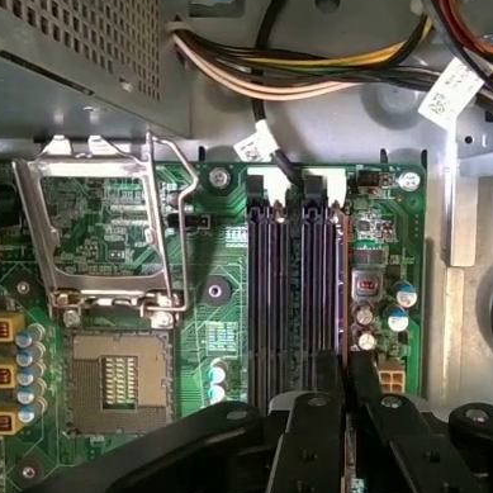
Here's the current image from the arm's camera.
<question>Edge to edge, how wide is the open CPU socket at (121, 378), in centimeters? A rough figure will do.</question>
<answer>4 centimeters</answer>
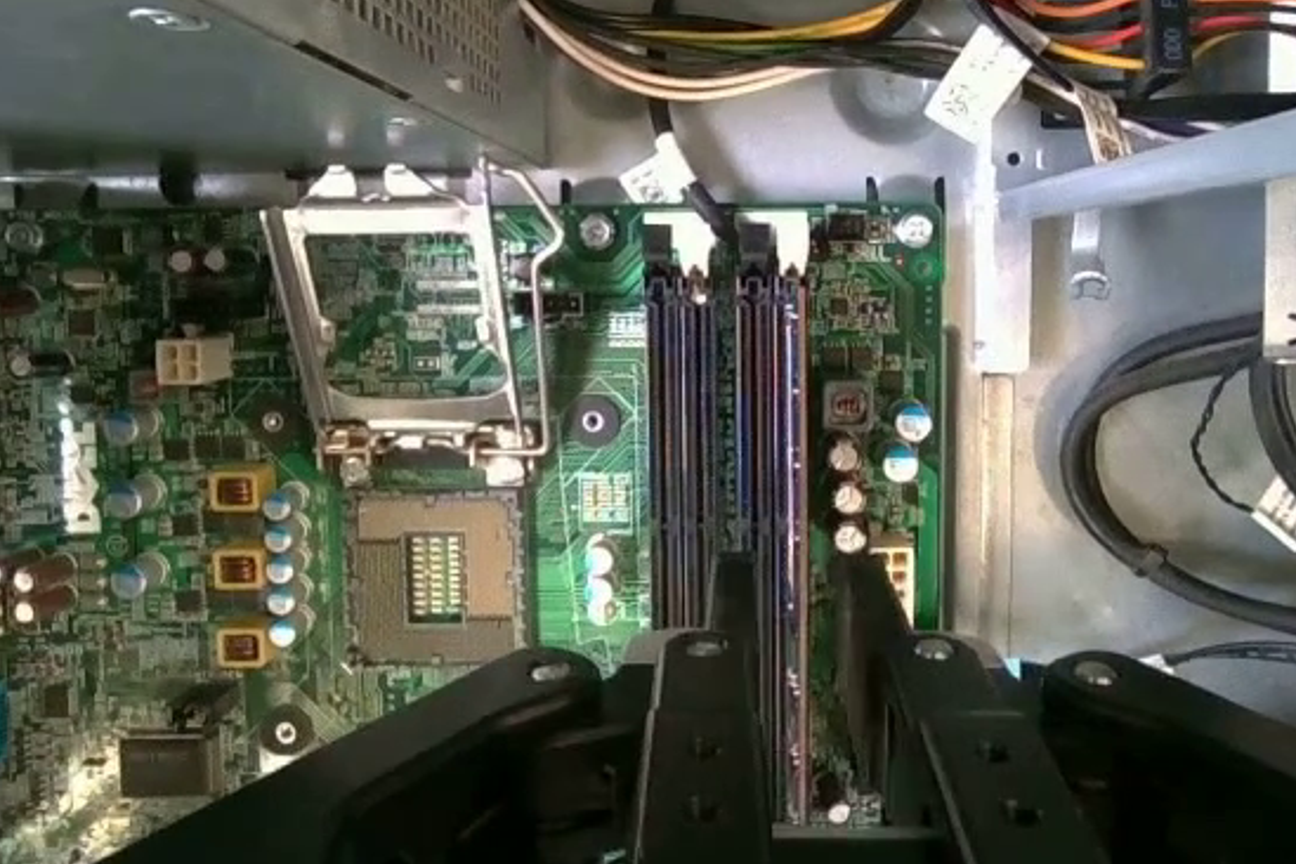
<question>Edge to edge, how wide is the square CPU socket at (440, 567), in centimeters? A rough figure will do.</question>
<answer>4 centimeters</answer>
